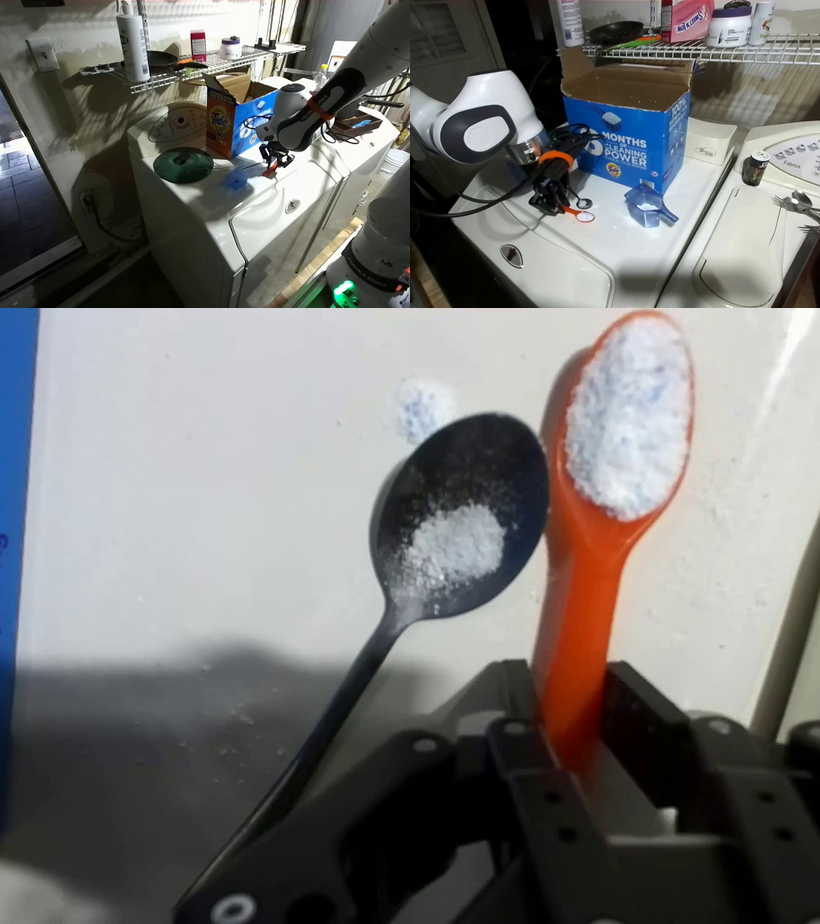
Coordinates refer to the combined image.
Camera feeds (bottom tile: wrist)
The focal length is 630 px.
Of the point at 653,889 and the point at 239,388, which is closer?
the point at 653,889

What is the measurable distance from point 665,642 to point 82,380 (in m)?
0.164

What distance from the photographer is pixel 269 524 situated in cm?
17.0

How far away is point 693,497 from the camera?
15.9 cm

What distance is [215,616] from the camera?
17.5 cm

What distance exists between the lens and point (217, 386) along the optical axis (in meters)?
0.164

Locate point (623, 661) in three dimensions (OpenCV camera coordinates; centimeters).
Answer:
(5.6, 1.2, 16.0)

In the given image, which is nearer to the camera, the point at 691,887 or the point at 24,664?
the point at 691,887

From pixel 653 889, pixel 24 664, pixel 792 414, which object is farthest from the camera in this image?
pixel 24 664

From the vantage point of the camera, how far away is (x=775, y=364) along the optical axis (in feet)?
0.500

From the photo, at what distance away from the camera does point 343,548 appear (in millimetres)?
169

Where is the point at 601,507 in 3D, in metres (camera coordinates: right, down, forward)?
(0.046, -0.026, 0.148)

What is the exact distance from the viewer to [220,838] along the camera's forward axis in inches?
7.32

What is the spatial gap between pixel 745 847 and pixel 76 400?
175 millimetres

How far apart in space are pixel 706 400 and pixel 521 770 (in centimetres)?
11.1

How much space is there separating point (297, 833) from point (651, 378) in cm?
12.2

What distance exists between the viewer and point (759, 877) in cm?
7.5
